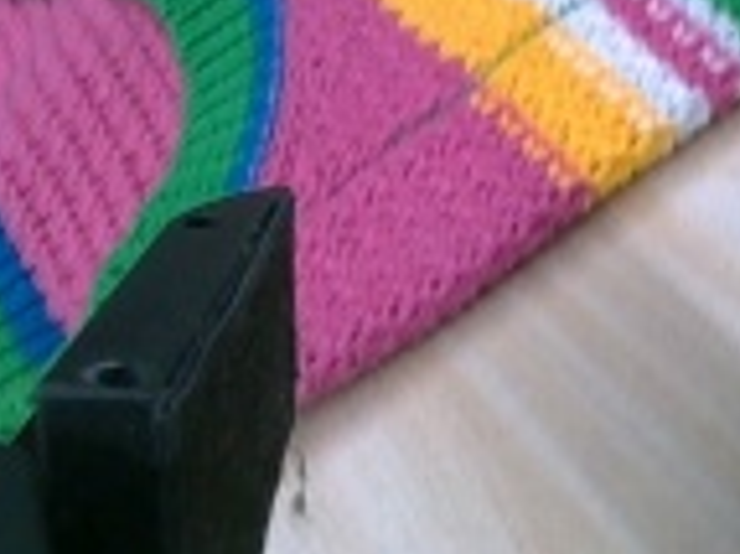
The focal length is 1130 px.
**Question:** What depth would a depth sensor at the camera report for pixel (406, 473), in centimetres?
**Answer:** about 15.5 centimetres

**Question:** What depth would a depth sensor at the camera report for pixel (302, 261), in centimetres?
**Answer:** about 16.7 centimetres

**Question:** What depth would a depth sensor at the camera report for pixel (576, 54), in centimetres?
**Answer:** about 16.1 centimetres

